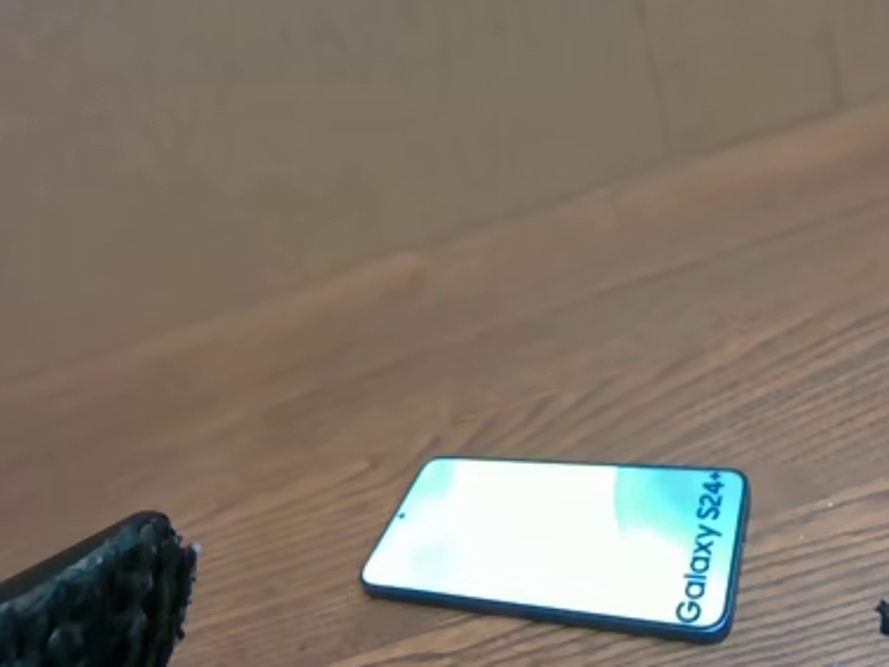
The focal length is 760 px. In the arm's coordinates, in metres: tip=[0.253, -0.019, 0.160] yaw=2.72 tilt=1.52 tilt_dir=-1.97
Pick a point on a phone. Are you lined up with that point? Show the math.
Phone: at (555, 541)
Where the gripper would land if lowered vertically: below the picture
Offset right in the picture ≈ -0.042 m
Offset up in the picture ≈ 0.153 m
Picture right, in the arm's axes = (cos(yaw), sin(yaw)) = (cos(2.72), sin(2.72)) = (-0.912, 0.409)
Picture up, in the arm's axes = (-sin(yaw), cos(yaw)) = (-0.409, -0.912)
Move = offset right × picture right + offset up × picture up = -0.042 × (-0.912, 0.409) + 0.153 × (-0.409, -0.912) = (-0.024, -0.157) m
New position = tip + move = (0.253, -0.019) + (-0.024, -0.157) = (0.229, -0.176) m
Length of the move = √((-0.024)² + (-0.157)²) = 0.159 m
Lined up (within 0.02 m)? 0.159 ≥ 0.02, so no
